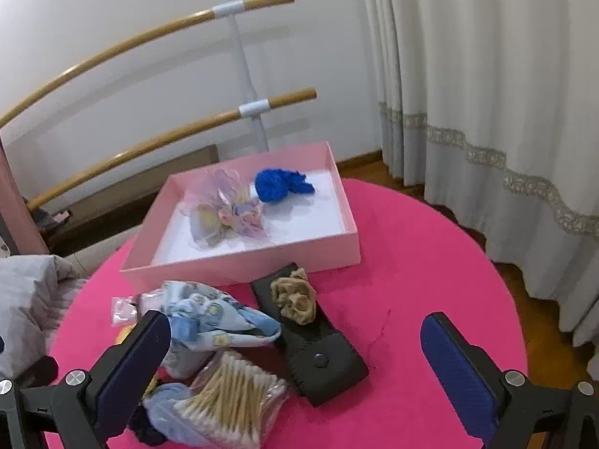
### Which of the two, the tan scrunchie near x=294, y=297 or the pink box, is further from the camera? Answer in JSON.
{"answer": "pink box"}

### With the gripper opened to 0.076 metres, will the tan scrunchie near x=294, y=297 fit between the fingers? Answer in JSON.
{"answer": true}

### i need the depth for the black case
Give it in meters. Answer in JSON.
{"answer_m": 0.220}

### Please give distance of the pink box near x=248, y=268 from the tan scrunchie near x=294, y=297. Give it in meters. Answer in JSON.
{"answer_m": 0.091}

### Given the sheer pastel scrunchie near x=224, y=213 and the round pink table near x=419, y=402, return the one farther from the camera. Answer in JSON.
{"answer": "sheer pastel scrunchie"}

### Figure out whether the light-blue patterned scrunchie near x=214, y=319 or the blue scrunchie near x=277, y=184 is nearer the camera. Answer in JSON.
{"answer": "light-blue patterned scrunchie"}

